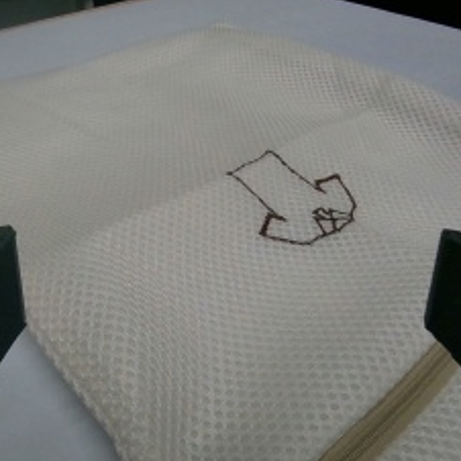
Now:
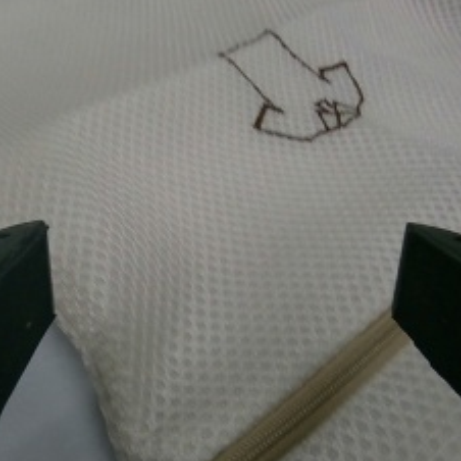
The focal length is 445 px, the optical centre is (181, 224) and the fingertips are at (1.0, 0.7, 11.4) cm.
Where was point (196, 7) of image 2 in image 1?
[207, 132]
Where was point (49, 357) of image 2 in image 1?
[85, 445]
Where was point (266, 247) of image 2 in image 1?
[274, 341]
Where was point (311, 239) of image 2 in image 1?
[314, 333]
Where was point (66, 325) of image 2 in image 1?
[100, 414]
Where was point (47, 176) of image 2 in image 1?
[85, 283]
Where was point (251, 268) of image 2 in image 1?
[262, 359]
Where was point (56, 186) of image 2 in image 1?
[92, 292]
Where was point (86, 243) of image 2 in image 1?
[118, 341]
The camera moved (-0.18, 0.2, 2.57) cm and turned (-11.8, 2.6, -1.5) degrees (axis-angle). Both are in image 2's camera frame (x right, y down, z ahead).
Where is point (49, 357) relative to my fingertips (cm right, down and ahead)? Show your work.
Match in image 1: (85, 445)
Lens distortion: small
With the camera's turn undone = (85, 445) rotated by (11.8, -2.6, 1.5) degrees = (67, 339)
Shift in x = 67 - 49 = 18 px
Pixels from centre = 67 - 181 = -114 px
Depth = (focal length · move right - pixels from centre · move ahead) / shift = (445 · (-0.18) - (-114) · 2.57) / 18 = (-80.1 - (-292.98)) / 18 = 212.88 / 18 = 11.8 cm
Right of the camera = (x - centre x) · depth / focal length = (49 - 181) · 11.8 / 445 = -3.5 cm
Down from the camera = (y - centre y) · depth / focal length = (357 - 224) · 11.8 / 445 = 3.5 cm
From the fingertips = (right, down, depth) - fingertips = (-3.5, 3.5, 11.8) - (1.0, 0.7, 11.4) = (-4.5, 2.8, 0.4) cm
Would the fingertips close on that exact spot? no
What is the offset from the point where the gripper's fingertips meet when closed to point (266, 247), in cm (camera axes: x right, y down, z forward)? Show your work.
Match in image 1: (274, 341)
Lens distortion: small
With the camera's turn undone = (274, 341) rotated by (11.8, -2.6, 1.5) degrees = (249, 248)
Shift in x = 249 - 266 = -17 px
Pixels from centre = 249 - 181 = 68 px
Depth = (focal length · move right - pixels from centre · move ahead) / shift = (445 · (-0.18) - 68 · 2.57) / (-17) = (-80.1 - 174.76) / (-17) = -254.86 / (-17) = 15.0 cm
Right of the camera = (x - centre x) · depth / focal length = (266 - 181) · 15.0 / 445 = 2.9 cm
Down from the camera = (y - centre y) · depth / focal length = (247 - 224) · 15.0 / 445 = 0.8 cm
From the fingertips = (right, down, depth) - fingertips = (2.9, 0.8, 15.0) - (1.0, 0.7, 11.4) = (1.9, 0.1, 3.6) cm
Would the fingertips close on that exact spot? no
